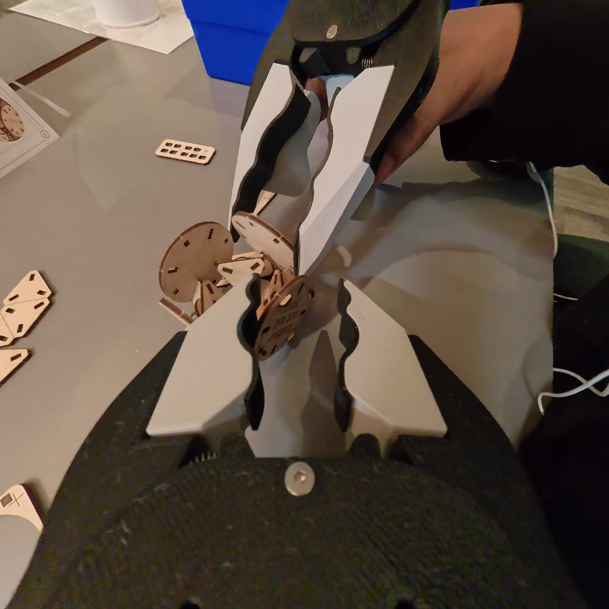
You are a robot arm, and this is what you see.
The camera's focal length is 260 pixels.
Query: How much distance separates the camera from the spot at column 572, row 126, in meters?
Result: around 0.17 meters
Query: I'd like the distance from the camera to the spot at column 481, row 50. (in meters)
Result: around 0.14 meters
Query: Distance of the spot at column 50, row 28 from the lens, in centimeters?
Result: around 36 centimeters
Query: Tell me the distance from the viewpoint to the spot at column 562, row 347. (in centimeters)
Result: around 18 centimeters
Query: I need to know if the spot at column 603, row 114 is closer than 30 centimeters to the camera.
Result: yes
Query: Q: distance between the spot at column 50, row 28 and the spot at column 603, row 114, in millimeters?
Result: around 644 millimeters
